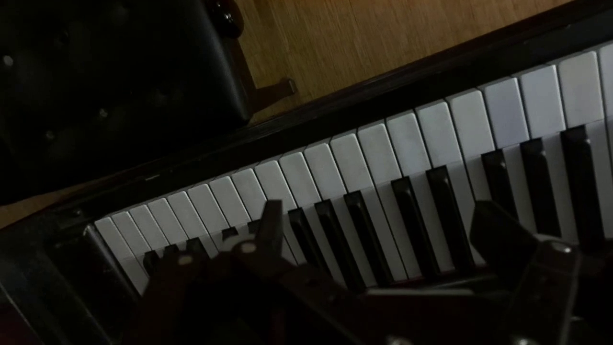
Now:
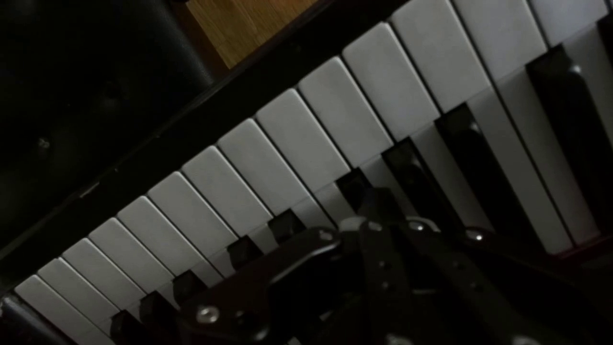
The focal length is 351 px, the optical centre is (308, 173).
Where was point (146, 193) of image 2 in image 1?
[186, 191]
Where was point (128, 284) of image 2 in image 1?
[161, 236]
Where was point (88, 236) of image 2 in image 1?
[147, 204]
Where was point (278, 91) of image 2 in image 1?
[270, 157]
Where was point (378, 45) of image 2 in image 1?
[322, 152]
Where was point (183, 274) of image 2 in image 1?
[193, 239]
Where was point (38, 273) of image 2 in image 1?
[111, 217]
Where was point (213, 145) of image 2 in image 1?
[229, 176]
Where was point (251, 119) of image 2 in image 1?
[252, 168]
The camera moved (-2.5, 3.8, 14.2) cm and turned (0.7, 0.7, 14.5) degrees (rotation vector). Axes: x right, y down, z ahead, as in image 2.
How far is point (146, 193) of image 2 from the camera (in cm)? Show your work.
In image 1: (186, 191)
Lens distortion: small
Without the rotation = (186, 191) rotated by (-0.7, -0.7, -14.5) degrees = (190, 226)
Parallax in x = 190 - 146 = 44 px
Pixels from centre = 190 - 308 = -118 px
Depth = (focal length × move right - pixels from centre × move ahead) / parallax = (351 × (-2.5) - (-118) × 14.2) / 44 = (-877.5 - (-1675.6)) / 44 = 798.1 / 44 = 18.1 cm
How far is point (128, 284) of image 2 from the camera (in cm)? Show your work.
In image 1: (161, 236)
Lens distortion: small
Without the rotation = (161, 236) rotated by (-0.7, -0.7, -14.5) degrees = (177, 276)
Parallax in x = 177 - 128 = 49 px
Pixels from centre = 177 - 308 = -131 px
Depth = (focal length × move right - pixels from centre × move ahead) / parallax = (351 × (-2.5) - (-131) × 14.2) / 49 = (-877.5 - (-1860.2)) / 49 = 982.7 / 49 = 20.1 cm
